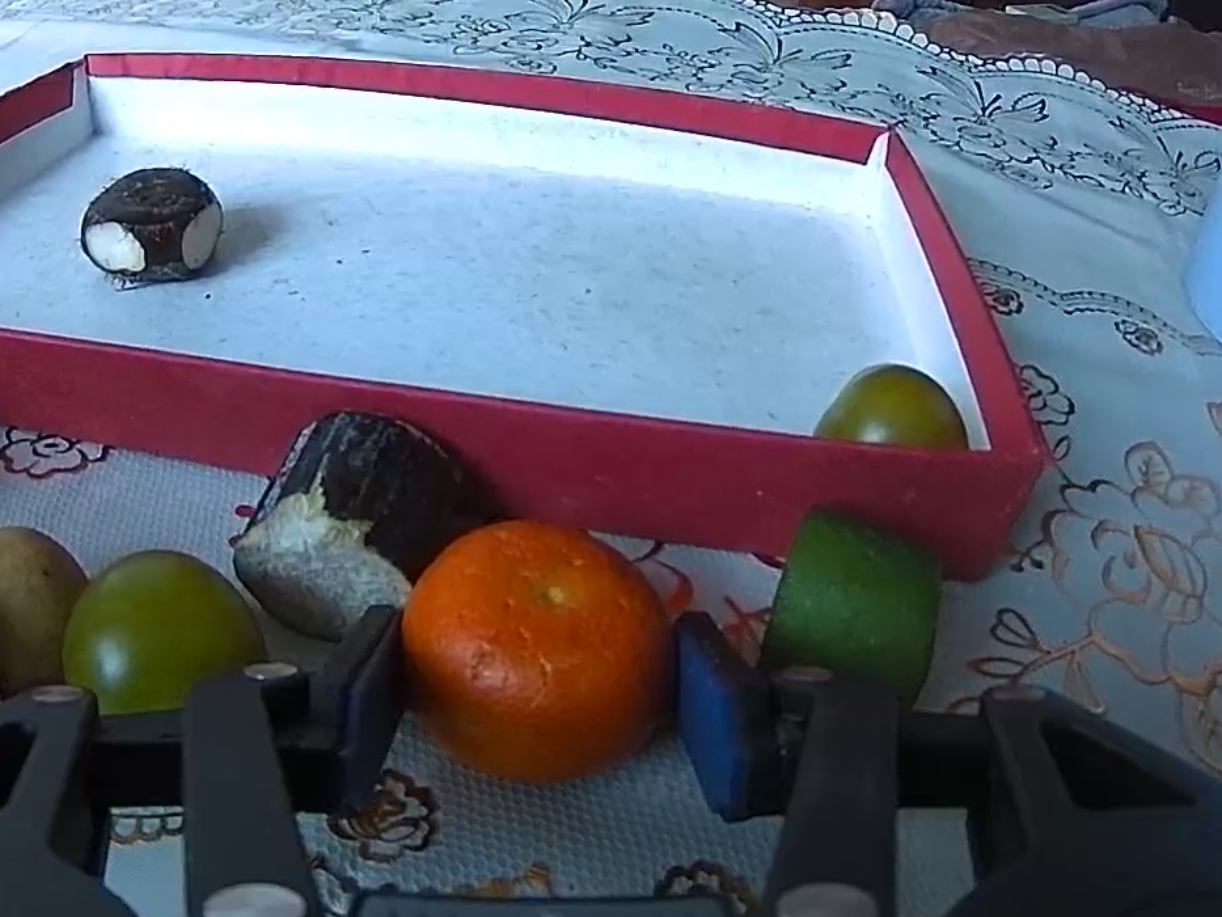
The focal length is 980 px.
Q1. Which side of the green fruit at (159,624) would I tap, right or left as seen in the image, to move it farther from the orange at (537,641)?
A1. right

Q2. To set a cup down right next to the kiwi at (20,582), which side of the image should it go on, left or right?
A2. left

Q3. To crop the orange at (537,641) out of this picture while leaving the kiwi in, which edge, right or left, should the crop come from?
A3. right

